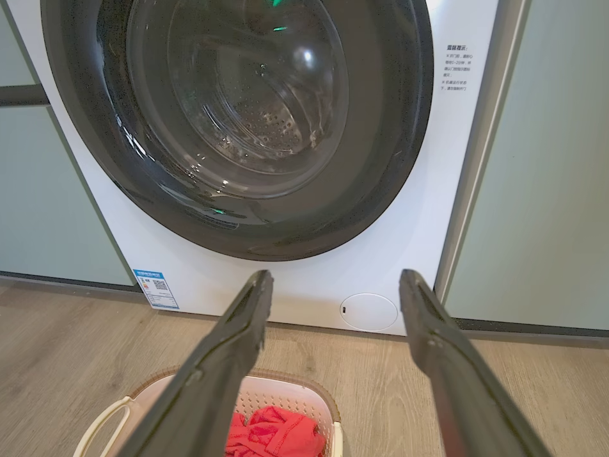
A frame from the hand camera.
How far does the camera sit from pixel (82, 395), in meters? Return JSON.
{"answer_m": 0.614}
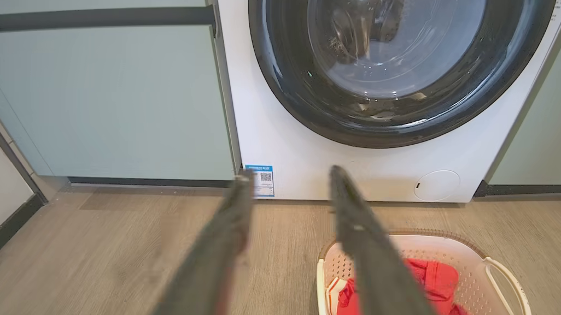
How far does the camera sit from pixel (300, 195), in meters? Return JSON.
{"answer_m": 0.721}
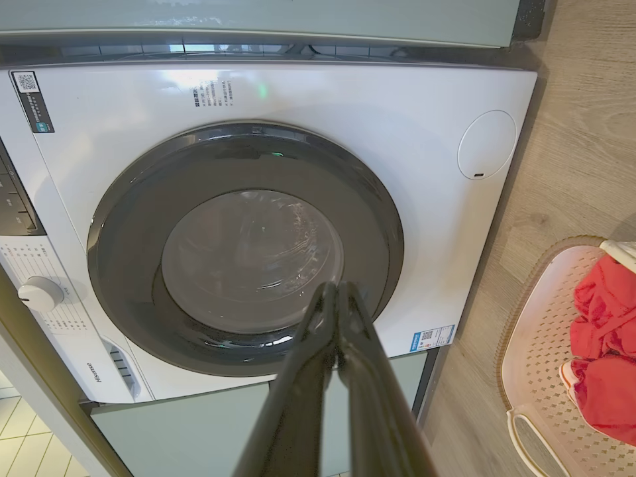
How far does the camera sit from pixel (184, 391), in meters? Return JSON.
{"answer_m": 0.674}
